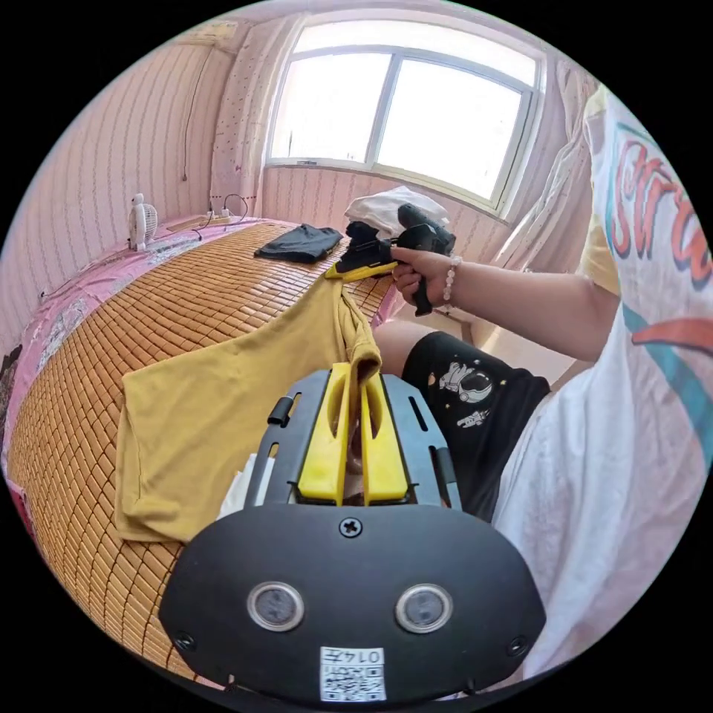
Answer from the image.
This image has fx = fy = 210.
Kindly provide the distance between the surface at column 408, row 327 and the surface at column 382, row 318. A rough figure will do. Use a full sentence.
The estimated distance from the surface at column 382, row 318 to the surface at column 408, row 327 is 183 mm.
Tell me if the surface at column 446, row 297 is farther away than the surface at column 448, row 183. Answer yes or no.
No
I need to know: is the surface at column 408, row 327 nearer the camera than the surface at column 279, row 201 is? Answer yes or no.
Yes
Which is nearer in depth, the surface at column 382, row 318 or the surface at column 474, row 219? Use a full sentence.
Comparing how far the surface at column 382, row 318 and the surface at column 474, row 219 are from the camera, the nearer is the surface at column 382, row 318.
